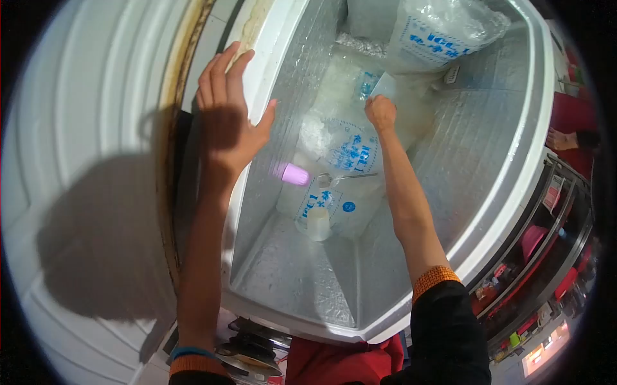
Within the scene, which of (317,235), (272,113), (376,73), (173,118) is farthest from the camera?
(317,235)

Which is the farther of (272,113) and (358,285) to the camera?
(358,285)

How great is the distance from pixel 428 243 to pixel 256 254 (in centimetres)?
52.7

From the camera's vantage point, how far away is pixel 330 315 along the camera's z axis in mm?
511

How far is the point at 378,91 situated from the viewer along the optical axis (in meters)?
0.52

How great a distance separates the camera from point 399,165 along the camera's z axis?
373 millimetres

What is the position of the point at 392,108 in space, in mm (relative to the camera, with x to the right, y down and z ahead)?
(256, -248, 495)

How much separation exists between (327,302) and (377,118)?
0.56m

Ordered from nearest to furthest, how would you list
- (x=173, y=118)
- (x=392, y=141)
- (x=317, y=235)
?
(x=173, y=118) < (x=392, y=141) < (x=317, y=235)

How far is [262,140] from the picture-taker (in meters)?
0.27

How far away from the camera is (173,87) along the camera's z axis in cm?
17.5

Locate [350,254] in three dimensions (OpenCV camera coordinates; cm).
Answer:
(19.4, 25.7, 79.1)

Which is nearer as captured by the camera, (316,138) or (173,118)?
(173,118)

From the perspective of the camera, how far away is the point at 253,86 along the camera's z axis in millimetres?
248

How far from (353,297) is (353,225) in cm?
31.0

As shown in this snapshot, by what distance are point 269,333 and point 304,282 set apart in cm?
67.8

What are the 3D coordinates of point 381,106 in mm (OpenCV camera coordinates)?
(208, -235, 472)

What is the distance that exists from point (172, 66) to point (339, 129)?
0.57 metres

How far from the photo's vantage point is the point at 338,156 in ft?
2.13

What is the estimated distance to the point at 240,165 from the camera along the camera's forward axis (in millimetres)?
253

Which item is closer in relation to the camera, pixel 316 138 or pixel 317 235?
pixel 316 138

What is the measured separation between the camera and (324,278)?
634 millimetres

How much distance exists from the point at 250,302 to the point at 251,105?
483 millimetres
